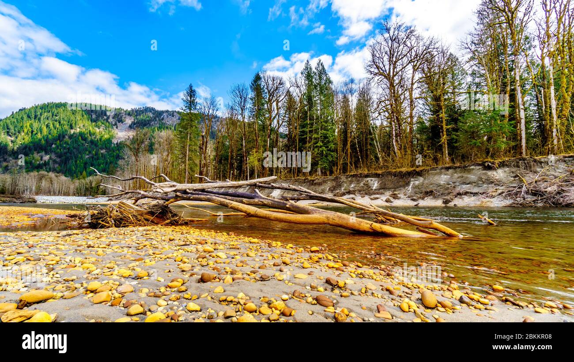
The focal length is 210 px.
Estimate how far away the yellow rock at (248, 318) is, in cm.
156.6
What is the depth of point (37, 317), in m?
1.430
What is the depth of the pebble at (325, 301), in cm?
195.0
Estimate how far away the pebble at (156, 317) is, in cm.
152.6
